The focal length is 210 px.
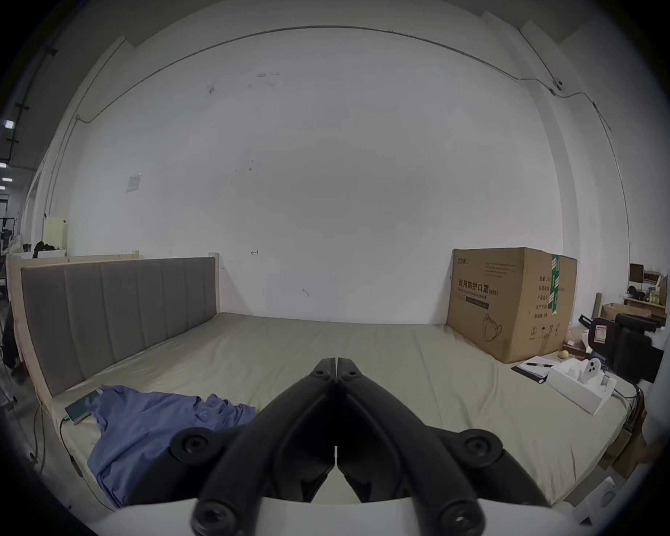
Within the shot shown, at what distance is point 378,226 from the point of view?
3.916 feet

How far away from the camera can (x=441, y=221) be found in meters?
1.18

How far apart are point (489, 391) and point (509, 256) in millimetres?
564

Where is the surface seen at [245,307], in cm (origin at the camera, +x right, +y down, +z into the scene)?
(-57.4, 25.4, 123.4)

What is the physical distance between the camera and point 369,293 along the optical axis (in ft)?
3.98

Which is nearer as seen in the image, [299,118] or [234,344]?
[234,344]

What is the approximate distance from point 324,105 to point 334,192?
2.241 feet

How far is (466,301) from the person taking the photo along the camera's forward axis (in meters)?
1.01

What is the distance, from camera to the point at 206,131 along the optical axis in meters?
1.18

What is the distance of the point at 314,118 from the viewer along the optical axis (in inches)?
45.95

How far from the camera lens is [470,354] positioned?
29.32 inches

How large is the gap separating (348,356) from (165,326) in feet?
2.67

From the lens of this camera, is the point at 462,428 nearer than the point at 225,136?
Yes

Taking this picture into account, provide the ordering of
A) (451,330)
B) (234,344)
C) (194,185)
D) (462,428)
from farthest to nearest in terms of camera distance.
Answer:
(194,185) → (451,330) → (234,344) → (462,428)

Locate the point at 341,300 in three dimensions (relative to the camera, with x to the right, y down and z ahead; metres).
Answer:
(0.036, 0.196, 1.219)

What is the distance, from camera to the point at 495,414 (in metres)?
0.35

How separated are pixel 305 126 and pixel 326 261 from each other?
3.024 feet

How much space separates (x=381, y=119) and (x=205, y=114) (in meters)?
1.40

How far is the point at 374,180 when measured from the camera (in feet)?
3.87

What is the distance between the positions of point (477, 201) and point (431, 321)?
2.905ft

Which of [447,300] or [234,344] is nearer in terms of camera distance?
[234,344]

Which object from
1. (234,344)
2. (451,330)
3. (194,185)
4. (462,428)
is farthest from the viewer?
(194,185)

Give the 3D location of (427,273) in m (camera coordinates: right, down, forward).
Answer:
(0.572, 0.031, 1.201)
